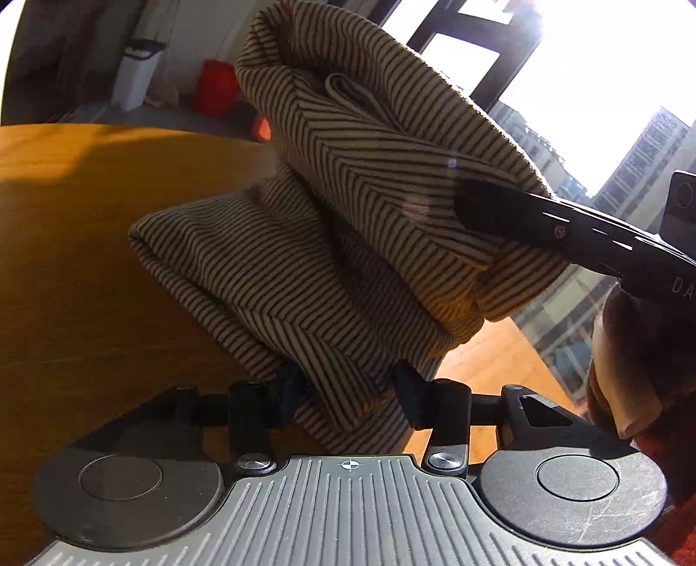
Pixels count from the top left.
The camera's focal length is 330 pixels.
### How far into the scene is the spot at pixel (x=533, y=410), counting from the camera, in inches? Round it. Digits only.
3

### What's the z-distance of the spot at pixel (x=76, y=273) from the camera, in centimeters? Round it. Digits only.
12

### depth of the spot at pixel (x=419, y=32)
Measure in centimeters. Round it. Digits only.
142

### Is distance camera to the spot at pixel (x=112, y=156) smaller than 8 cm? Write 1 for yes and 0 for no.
0

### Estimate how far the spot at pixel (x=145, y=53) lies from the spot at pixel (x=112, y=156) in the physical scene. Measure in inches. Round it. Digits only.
63

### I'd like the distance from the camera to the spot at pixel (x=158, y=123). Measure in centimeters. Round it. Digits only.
131

